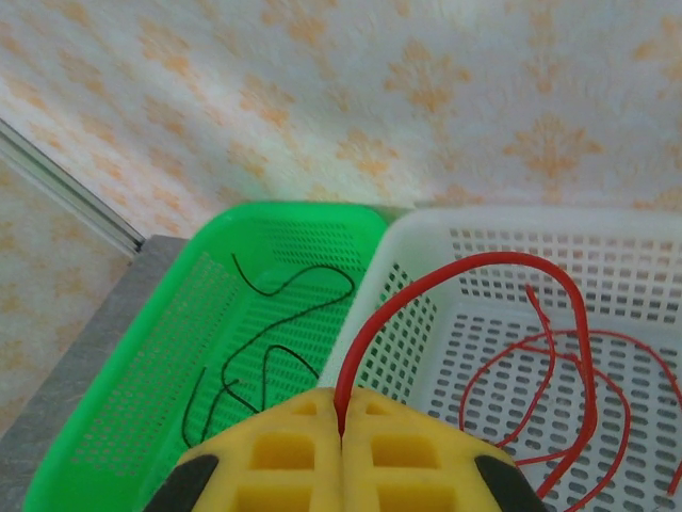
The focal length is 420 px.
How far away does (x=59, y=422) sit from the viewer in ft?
1.807

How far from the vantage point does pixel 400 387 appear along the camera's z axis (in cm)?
35.2

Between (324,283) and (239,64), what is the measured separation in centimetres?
25.5

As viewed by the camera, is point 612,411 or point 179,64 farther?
point 179,64

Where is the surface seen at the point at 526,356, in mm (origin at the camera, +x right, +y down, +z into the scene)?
(153, 88, 349)

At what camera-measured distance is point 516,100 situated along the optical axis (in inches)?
10.04

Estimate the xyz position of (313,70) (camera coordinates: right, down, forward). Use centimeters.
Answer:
(-2.3, -13.1, 30.0)

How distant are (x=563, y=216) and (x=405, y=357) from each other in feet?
0.550

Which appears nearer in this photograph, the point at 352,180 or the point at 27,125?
the point at 352,180

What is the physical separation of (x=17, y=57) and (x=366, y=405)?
22.01 inches

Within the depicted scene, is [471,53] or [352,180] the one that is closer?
[471,53]

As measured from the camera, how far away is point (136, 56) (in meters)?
0.364

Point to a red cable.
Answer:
(448, 271)

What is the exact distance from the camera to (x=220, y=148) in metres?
0.434

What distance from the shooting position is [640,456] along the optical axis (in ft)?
0.920

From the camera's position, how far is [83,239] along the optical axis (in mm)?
721

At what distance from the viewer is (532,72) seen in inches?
9.29

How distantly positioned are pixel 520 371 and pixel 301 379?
212mm
